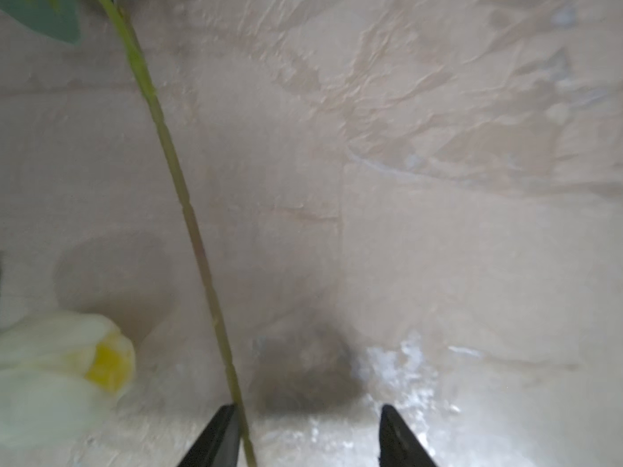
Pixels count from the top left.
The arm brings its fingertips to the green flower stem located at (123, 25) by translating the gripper two inches to the left, four inches up and three inches forward.
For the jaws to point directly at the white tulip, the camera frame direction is up.
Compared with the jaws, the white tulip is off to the left.
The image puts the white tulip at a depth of three inches.
